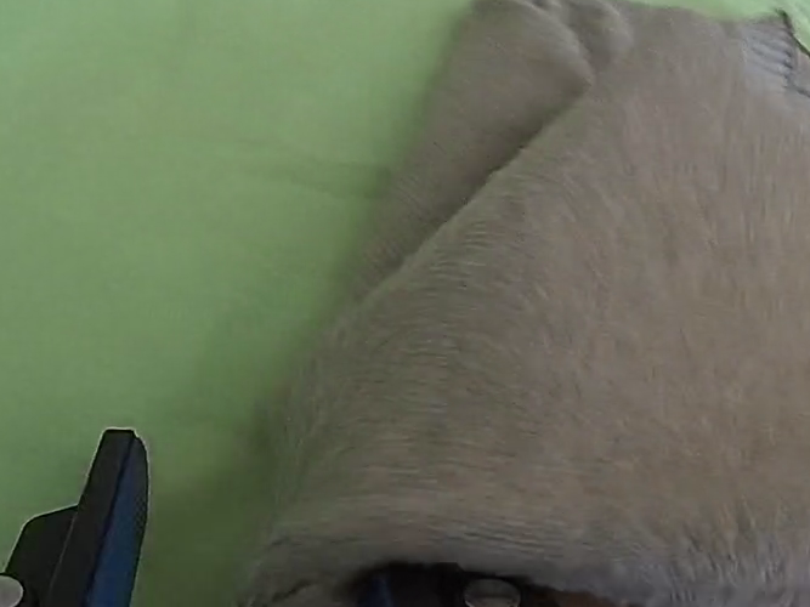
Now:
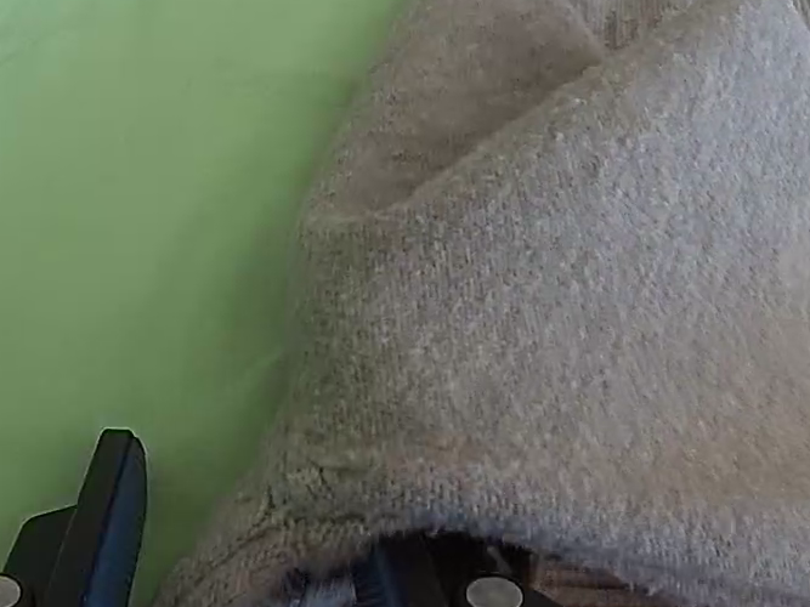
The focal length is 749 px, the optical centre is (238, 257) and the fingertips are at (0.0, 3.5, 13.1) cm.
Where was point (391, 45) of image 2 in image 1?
[422, 136]
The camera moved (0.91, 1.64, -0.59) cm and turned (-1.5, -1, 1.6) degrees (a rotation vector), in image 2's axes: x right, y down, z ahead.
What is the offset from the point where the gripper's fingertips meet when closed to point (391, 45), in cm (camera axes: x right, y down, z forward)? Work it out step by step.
Same point in image 1: (422, 136)
Lens distortion: small
Corrected for the turn = (422, 136) rotated by (1.5, 1, -1.6) degrees = (433, 110)
Shift in y = 110 - 45 = 65 px
Pixels from centre = 110 - 257 = -147 px
Depth = (focal length * move down - pixels from centre * move ahead) / shift = (749 * 1.64 - (-147) * (-0.59)) / 65 = (1228.36 - 86.73) / 65 = 1141.63 / 65 = 17.6 cm
Right of the camera ≈ 3.7 cm
Down from the camera ≈ -5.2 cm
From the fingertips = (right, down, depth) - fingertips = (3.7, -5.2, 17.6) - (0.0, 3.5, 13.1) = (3.7, -8.7, 4.5) cm
Between the fingers? no
